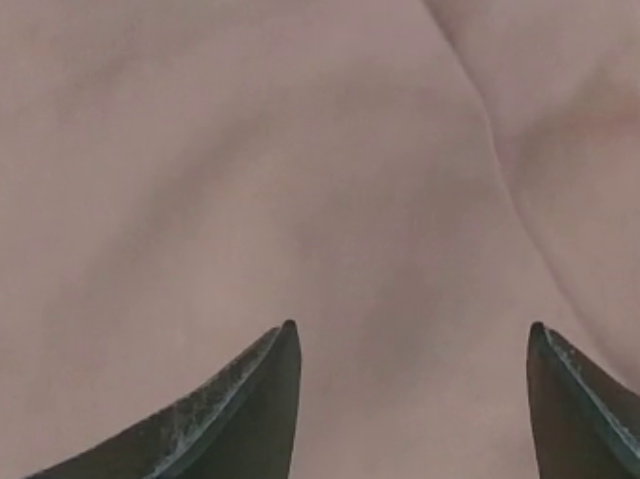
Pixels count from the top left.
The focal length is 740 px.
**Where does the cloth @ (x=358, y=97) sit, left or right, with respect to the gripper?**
left

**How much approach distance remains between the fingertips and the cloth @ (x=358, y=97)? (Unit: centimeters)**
~6.9 centimeters

